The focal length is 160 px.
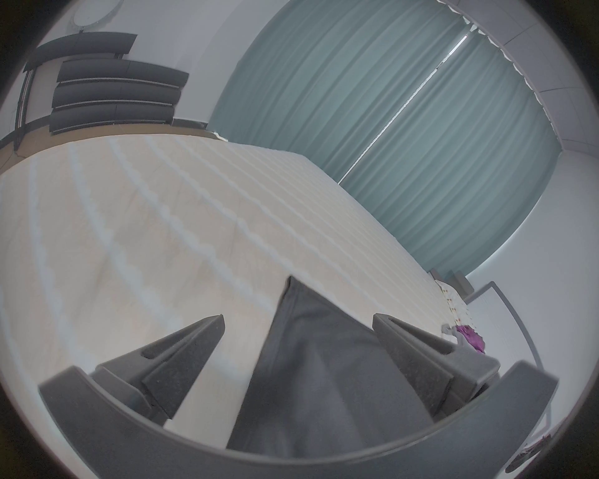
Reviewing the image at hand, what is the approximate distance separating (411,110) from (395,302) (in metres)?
1.50

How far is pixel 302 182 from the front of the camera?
573 mm

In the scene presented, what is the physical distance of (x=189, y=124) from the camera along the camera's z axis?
1347mm

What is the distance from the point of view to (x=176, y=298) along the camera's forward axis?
119 millimetres

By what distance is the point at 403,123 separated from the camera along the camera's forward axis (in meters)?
1.00

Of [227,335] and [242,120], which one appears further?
[242,120]

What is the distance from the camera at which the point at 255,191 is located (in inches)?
12.95

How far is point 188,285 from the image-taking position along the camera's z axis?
134mm

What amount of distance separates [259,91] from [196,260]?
1.87 meters

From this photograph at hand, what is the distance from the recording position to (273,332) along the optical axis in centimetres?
15.0

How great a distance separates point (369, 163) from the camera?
1240 millimetres

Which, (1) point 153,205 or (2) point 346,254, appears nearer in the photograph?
(1) point 153,205

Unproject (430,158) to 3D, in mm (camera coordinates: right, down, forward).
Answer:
(1101, -676, 1034)

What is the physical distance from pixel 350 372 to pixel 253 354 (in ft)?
0.41

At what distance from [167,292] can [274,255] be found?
14.6 centimetres

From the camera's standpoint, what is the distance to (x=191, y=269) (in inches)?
5.73

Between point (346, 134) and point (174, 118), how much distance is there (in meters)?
1.72

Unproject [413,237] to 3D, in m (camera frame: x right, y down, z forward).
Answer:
(1.092, -0.017, 1.362)

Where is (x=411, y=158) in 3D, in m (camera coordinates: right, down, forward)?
(0.931, -0.671, 1.102)

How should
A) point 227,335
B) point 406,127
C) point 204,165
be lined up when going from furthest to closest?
point 406,127, point 204,165, point 227,335

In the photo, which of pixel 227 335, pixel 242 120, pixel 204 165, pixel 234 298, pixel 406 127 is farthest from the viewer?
pixel 242 120

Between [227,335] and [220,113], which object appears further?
[220,113]

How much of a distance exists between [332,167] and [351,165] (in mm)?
173
